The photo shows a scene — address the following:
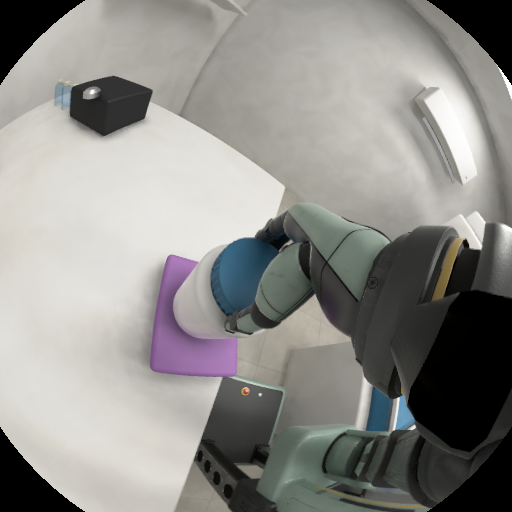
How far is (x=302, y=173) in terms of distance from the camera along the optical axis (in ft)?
7.315

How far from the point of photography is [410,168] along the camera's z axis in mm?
1606

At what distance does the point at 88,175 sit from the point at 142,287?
0.356 metres

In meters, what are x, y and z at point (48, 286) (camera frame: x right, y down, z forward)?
(-0.405, 0.060, 0.193)

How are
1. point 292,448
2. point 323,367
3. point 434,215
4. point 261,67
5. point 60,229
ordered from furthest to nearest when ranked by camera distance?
point 434,215
point 261,67
point 323,367
point 292,448
point 60,229

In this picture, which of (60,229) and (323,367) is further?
(323,367)

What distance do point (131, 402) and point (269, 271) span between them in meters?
0.364

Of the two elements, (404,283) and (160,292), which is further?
(160,292)

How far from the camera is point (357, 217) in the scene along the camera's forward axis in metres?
2.452

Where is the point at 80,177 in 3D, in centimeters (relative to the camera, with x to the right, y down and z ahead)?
(-46.6, -20.8, 30.2)

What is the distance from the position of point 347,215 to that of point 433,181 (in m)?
1.472

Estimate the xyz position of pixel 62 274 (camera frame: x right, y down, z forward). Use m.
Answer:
(-0.383, 0.037, 0.222)

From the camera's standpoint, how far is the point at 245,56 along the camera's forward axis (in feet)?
3.929

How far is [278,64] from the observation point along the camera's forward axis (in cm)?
122.5

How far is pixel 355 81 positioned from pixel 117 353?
2.576m

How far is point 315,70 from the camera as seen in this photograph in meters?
1.183

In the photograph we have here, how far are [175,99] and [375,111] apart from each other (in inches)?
91.90

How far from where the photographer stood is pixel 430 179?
5.102ft

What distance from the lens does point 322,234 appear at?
8.0 centimetres

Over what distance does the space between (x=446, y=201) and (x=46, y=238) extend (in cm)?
365.1

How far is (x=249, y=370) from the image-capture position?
1111 millimetres

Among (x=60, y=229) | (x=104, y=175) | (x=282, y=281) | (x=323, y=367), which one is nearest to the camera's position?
(x=282, y=281)

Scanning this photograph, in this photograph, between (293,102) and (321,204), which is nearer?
(293,102)
